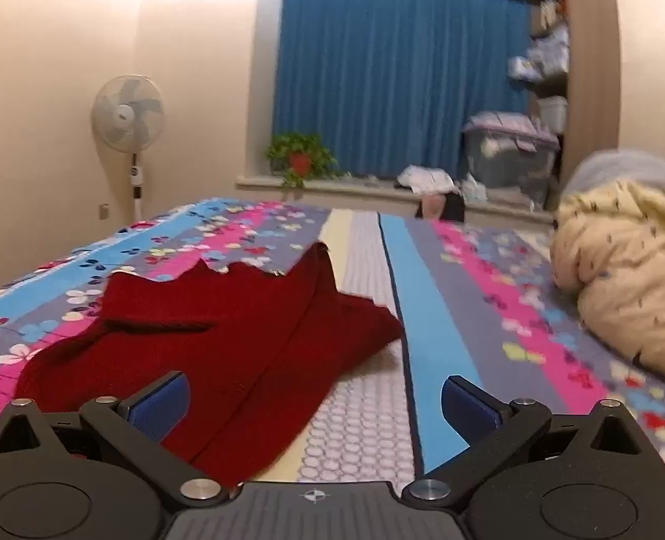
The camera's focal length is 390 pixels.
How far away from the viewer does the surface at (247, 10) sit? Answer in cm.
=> ~186 cm
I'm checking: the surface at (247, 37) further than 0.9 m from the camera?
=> Yes
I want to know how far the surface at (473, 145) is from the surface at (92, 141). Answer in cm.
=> ~228 cm
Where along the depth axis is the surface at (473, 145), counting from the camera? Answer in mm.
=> ~2295 mm
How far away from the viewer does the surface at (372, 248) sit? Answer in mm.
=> ~1116 mm
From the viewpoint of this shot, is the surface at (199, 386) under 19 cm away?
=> No
